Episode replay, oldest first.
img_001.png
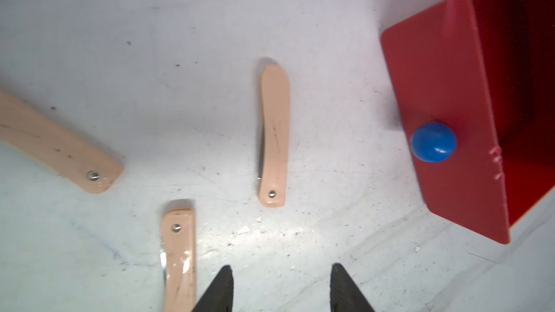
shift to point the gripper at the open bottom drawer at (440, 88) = 13 cm right / 5 cm up
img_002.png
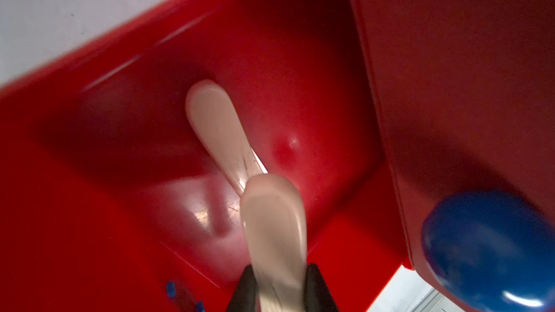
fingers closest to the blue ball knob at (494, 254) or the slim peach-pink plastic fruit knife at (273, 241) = The slim peach-pink plastic fruit knife
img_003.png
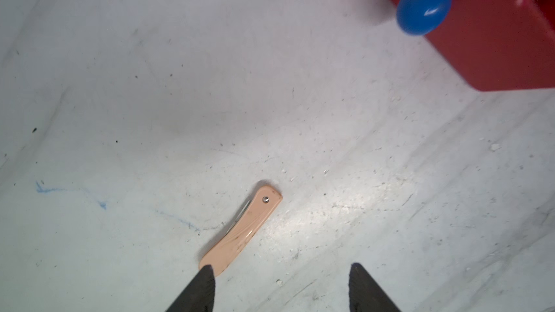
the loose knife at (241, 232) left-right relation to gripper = Left
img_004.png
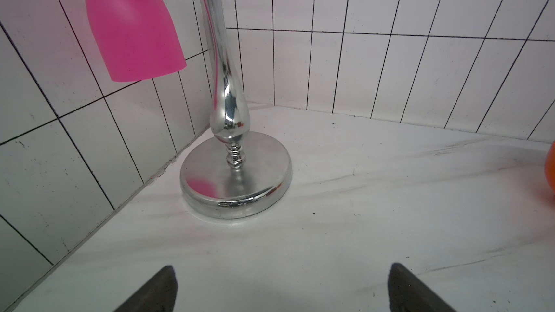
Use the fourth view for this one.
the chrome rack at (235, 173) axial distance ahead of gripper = 18 cm
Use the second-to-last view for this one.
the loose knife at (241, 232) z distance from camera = 20 cm
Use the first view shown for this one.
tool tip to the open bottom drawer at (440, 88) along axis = 10 cm
